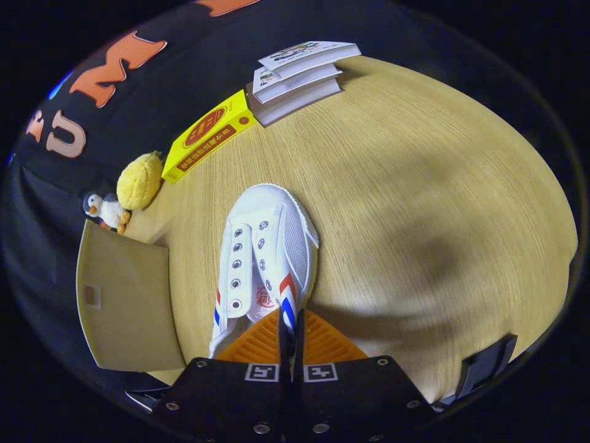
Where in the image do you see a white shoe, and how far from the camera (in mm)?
[264,258], 155 mm

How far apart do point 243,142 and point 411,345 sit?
38.8 cm

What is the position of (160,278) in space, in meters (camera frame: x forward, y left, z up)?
(0.262, 0.218, -0.103)

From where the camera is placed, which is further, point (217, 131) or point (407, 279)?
point (217, 131)

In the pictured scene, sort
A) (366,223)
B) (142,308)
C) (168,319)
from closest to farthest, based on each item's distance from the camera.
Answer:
(366,223) → (142,308) → (168,319)

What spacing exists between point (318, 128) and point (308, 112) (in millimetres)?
63

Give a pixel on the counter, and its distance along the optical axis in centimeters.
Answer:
[413, 185], 16.0 centimeters

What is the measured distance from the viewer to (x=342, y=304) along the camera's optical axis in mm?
149

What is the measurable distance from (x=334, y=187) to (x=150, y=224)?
441 millimetres

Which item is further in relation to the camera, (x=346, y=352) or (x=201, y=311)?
(x=201, y=311)

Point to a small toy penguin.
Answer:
[106,211]

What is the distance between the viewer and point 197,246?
271 millimetres

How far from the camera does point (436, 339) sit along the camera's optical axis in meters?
0.097

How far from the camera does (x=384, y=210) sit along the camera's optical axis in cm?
16.6

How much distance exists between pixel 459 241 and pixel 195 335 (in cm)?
31.9

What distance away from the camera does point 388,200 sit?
0.167 metres

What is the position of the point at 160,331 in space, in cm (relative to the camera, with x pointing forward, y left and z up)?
(20.3, 19.9, -18.2)

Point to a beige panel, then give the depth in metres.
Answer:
[128,301], 0.187 metres

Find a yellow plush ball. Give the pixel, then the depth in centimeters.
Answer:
(140, 181), 39.1 centimeters

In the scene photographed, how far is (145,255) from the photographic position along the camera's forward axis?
25.8 cm

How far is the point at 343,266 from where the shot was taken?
16.3cm

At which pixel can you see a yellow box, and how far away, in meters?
(209, 134), 0.332 meters

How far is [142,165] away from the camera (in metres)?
0.397
